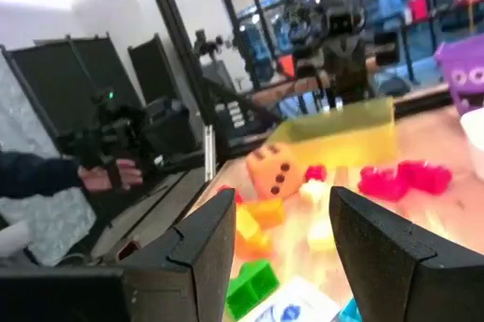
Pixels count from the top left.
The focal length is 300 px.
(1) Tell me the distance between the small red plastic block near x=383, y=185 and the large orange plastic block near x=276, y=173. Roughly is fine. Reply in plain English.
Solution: I'd say 168 millimeters.
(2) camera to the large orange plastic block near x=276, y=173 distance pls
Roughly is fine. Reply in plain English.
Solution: About 508 millimeters from the camera.
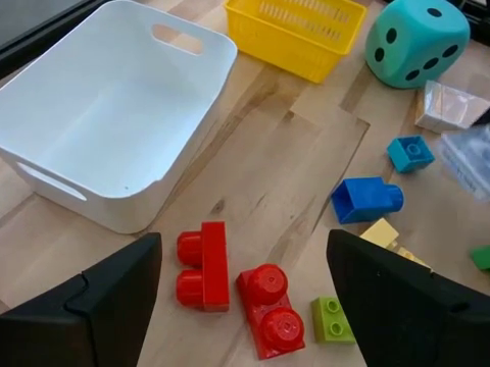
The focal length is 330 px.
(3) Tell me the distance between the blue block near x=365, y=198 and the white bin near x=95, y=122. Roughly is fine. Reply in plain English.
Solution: I'd say 270 millimeters.
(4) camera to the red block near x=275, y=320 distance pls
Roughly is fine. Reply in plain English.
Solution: About 227 millimeters from the camera.
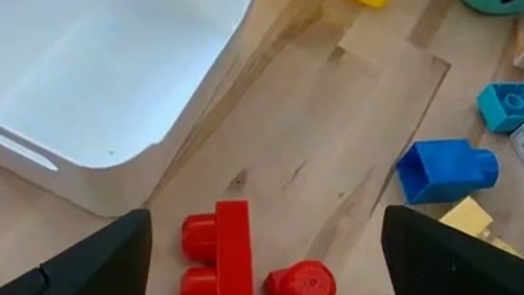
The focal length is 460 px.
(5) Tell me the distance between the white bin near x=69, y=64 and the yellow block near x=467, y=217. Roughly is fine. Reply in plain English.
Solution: I'd say 287 millimeters.
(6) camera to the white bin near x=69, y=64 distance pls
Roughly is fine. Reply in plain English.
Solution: About 339 millimeters from the camera.
